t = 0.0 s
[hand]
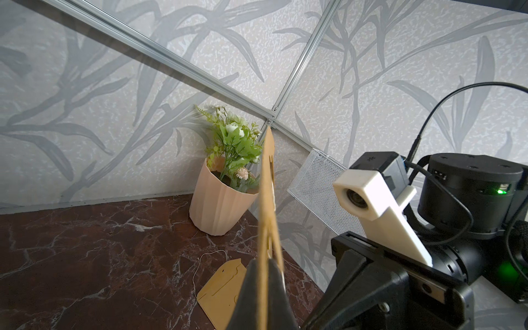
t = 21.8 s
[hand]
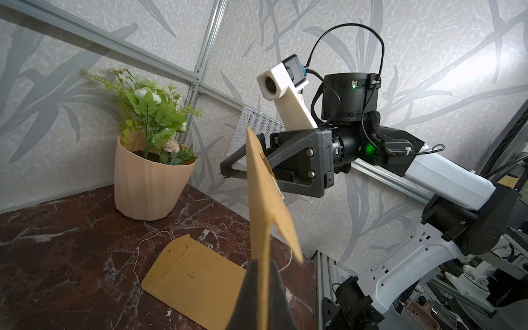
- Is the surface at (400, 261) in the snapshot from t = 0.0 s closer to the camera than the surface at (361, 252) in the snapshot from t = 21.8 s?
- Yes
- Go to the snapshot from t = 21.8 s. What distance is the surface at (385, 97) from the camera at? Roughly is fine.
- ~62 centimeters
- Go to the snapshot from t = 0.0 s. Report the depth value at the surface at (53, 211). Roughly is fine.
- ~40 centimeters
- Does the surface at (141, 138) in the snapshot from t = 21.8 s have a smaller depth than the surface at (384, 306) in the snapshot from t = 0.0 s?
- No
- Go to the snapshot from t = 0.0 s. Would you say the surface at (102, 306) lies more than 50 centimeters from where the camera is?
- No
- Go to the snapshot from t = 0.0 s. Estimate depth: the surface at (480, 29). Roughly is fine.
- ~53 centimeters
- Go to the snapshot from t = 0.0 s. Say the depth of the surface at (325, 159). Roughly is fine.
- ~68 centimeters
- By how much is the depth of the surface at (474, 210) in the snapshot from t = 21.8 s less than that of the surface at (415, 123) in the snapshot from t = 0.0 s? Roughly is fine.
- 27 centimeters
